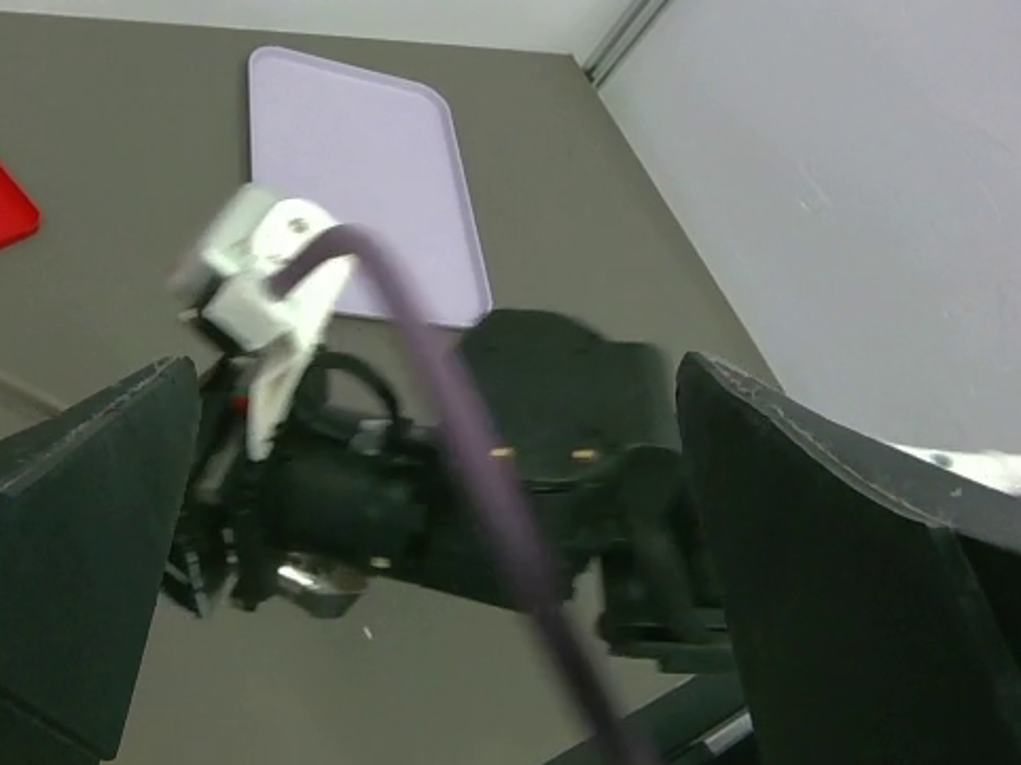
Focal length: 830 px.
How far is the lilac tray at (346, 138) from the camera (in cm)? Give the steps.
Actual span ≈ 29.1 cm
Edge pixels: (250, 61), (480, 244)
Span in pixels = √((480 − 250)² + (244 − 61)²) = 294 px
Distance = focal length × actual span / span in pixels = 830 × 29.1 / 294 = 82.2 cm
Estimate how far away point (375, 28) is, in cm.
92.8
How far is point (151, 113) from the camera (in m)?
0.727
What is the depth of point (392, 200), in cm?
79.7
